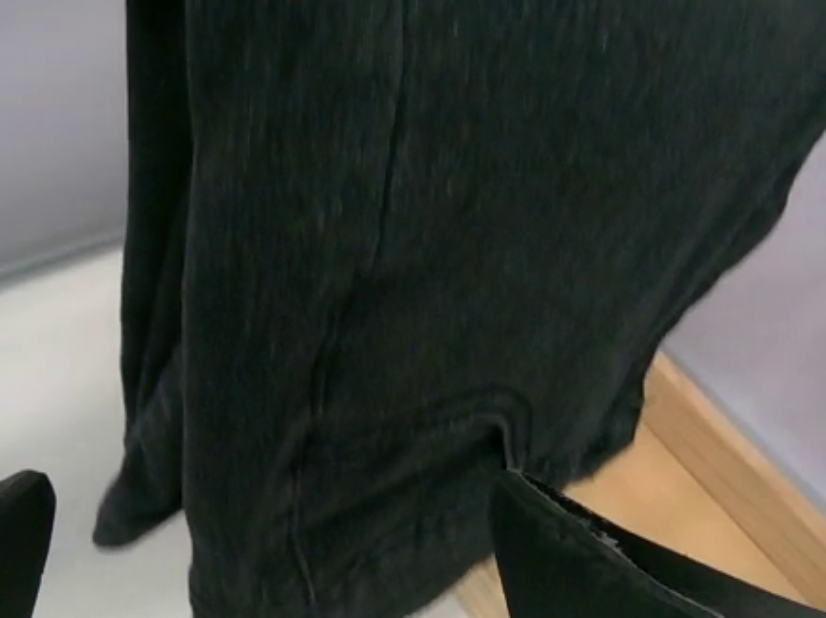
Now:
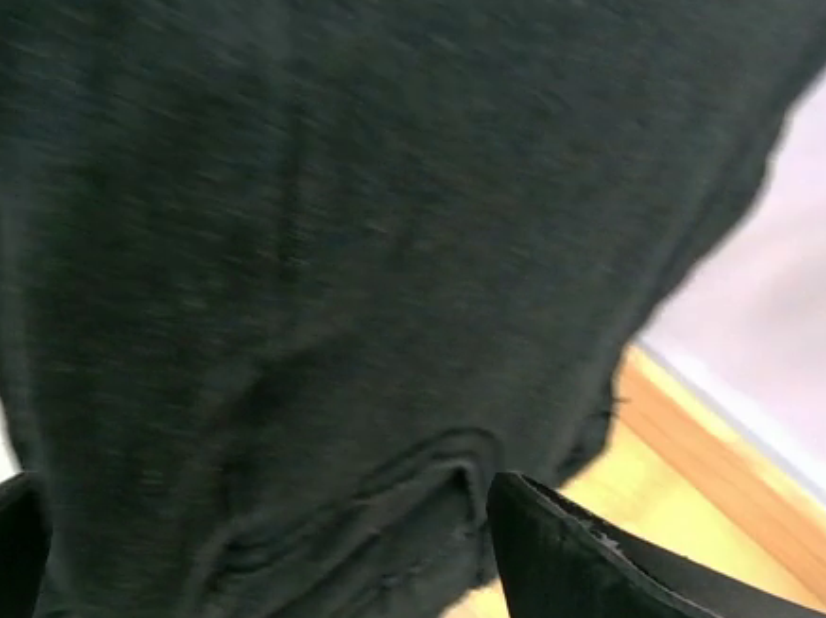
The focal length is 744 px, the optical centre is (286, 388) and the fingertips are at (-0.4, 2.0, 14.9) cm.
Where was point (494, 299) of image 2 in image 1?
[533, 268]
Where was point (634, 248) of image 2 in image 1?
[652, 246]
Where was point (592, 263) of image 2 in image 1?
[615, 252]
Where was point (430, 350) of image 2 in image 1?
[480, 303]
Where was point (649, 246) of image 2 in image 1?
[666, 247]
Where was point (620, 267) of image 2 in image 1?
[641, 261]
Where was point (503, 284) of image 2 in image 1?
[541, 256]
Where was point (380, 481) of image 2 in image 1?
[433, 417]
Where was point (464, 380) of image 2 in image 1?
[506, 339]
